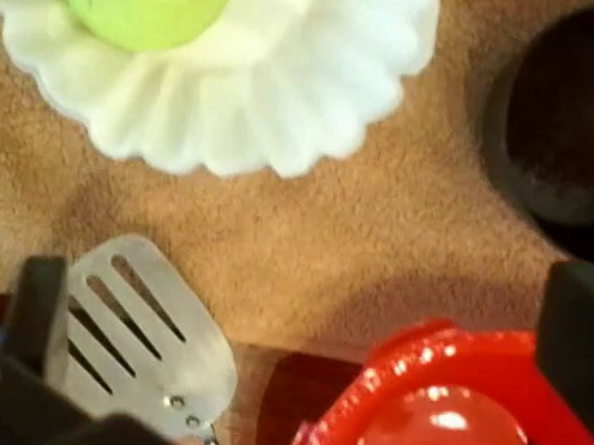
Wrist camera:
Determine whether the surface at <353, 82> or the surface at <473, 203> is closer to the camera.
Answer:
It looks like the surface at <353, 82> is nearer.
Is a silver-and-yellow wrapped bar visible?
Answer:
No.
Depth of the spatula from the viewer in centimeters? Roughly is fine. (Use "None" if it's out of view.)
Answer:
The camera is 33 cm from the spatula.
